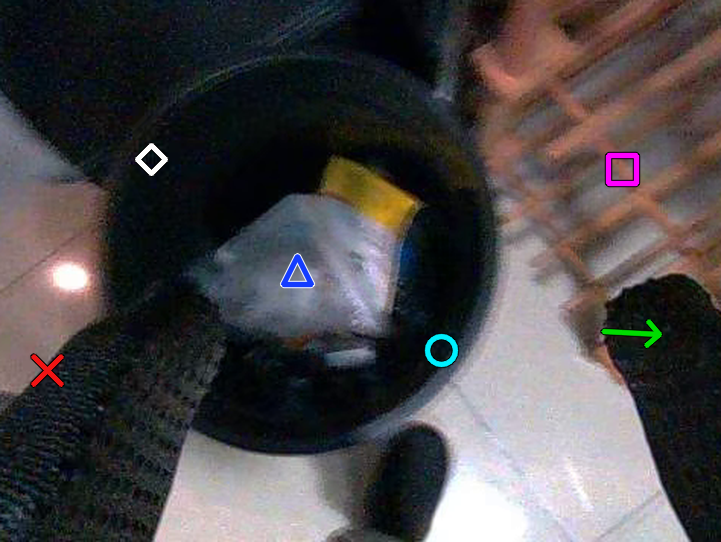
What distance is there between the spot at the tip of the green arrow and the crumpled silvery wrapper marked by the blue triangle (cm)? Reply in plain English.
The spot at the tip of the green arrow and the crumpled silvery wrapper marked by the blue triangle sit about 43cm from each other.
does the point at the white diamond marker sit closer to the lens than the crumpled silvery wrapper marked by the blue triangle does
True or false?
true
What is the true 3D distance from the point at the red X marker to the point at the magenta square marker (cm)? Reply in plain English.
The vector from the point at the red X marker to the point at the magenta square marker has a length of 58cm.
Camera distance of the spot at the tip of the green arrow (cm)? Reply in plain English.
Relative to the camera, the spot at the tip of the green arrow sits at a depth of 9cm.
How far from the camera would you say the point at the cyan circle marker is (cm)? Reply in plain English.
From the viewpoint of this photo, the point at the cyan circle marker is 41cm away.
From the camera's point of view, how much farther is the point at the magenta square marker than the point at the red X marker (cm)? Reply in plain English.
Compared with the point at the red X marker, the point at the magenta square marker is farther from the lens by 50cm.
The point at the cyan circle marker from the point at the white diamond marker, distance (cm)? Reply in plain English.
The straight-line distance between the point at the cyan circle marker and the point at the white diamond marker is 24cm.
